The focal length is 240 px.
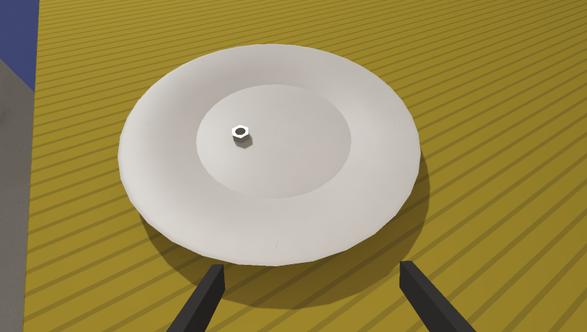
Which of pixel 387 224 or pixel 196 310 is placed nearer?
pixel 196 310

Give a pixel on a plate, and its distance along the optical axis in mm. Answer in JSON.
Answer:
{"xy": [290, 166], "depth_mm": 186}

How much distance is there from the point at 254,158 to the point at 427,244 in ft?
0.447

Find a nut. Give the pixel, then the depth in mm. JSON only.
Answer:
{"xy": [240, 131], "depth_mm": 201}

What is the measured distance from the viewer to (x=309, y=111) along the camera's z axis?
223 millimetres

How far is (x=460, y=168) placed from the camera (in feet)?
0.644

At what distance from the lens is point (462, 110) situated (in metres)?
0.240

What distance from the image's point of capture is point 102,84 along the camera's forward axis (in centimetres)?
24.0

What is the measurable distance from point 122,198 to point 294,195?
12.1cm

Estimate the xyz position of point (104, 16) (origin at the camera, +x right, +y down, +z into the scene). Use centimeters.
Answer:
(-25.5, -20.3, 32.4)

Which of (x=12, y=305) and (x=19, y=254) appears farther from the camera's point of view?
(x=19, y=254)

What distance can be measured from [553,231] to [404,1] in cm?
39.4

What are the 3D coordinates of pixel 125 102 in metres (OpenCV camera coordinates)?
(-0.158, -0.060, 0.226)

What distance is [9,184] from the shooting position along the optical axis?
1.029 m

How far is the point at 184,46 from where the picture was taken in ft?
0.943

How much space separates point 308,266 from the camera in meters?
0.147

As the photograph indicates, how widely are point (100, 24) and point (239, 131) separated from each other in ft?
0.915

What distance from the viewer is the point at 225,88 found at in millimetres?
234
